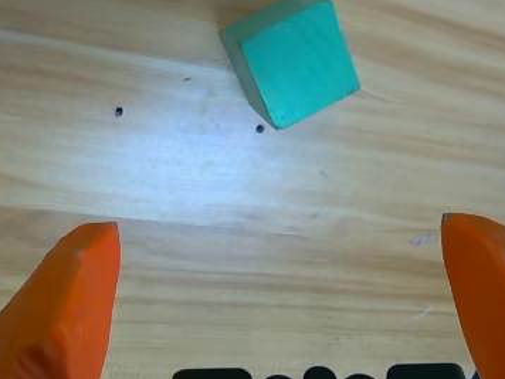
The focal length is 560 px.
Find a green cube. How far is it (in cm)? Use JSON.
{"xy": [291, 57], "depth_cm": 22.0}
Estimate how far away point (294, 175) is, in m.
0.286
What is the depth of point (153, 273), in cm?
28.9
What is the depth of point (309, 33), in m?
0.218
